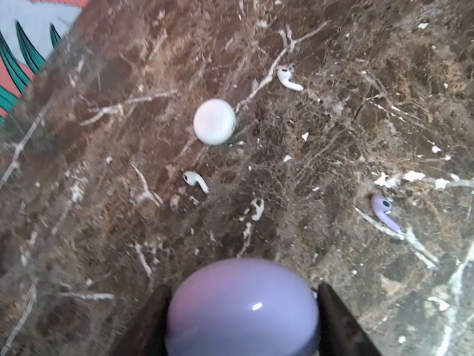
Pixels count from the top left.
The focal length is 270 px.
The closed white case at 215,121 and the tabletop at 450,36 sit about 9 in from each other.
Between the lilac case at 243,328 and the tabletop at 450,36, the one closer to the camera is the lilac case.
The closed white case at 215,121 has a width of 2 in.
The lilac case at 243,328 and the lilac earbud at 384,213 are 8 in apart.
